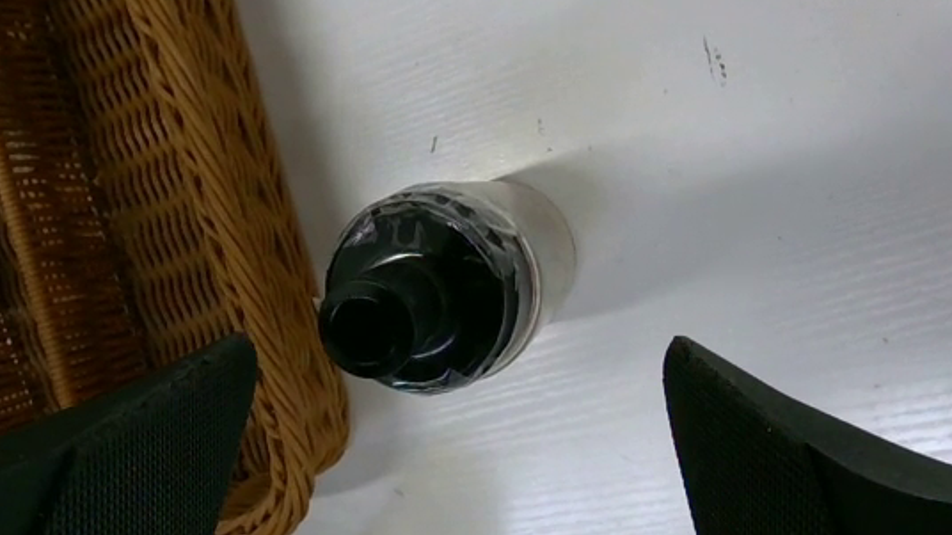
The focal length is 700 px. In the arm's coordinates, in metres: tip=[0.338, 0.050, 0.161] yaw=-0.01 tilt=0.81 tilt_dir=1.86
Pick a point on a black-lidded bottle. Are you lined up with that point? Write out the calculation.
Black-lidded bottle: pixel (446, 274)
Spot straight below the gripper: (516, 311)
Error right in the picture ≈ -0.016 m
Error up in the picture ≈ 0.011 m
Picture right, in the arm's axes = (cos(yaw), sin(yaw)) = (cos(-0.01), sin(-0.01)) = (1.000, -0.010)
Picture up, in the arm's axes = (-sin(yaw), cos(yaw)) = (0.010, 1.000)
Move = error right · picture right + error up · picture up = -0.016 · (1.000, -0.010) + 0.011 · (0.010, 1.000) = (-0.016, 0.011) m
Target = tip + move = (0.338, 0.050) + (-0.016, 0.011) = (0.322, 0.061) m
Distance to move = √((-0.016)² + 0.011²) = 0.019 m
Lined up (within 0.02 m)? 0.019 < 0.02, so yes
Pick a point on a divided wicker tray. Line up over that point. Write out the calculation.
Divided wicker tray: pixel (132, 237)
Spot straight below the gripper: (516, 311)
Error right in the picture ≈ -0.217 m
Error up in the picture ≈ 0.009 m
Picture right, in the arm's axes = (cos(yaw), sin(yaw)) = (cos(-0.01), sin(-0.01)) = (1.000, -0.010)
Picture up, in the arm's axes = (-sin(yaw), cos(yaw)) = (0.010, 1.000)
Move = error right · picture right + error up · picture up = -0.217 · (1.000, -0.010) + 0.009 · (0.010, 1.000) = (-0.217, 0.011) m
Target = tip + move = (0.338, 0.050) + (-0.217, 0.011) = (0.121, 0.061) m
Distance to move = √((-0.217)² + 0.011²) = 0.217 m
Lined up to begin with (within 0.02 m)? 0.217 ≥ 0.02, so no
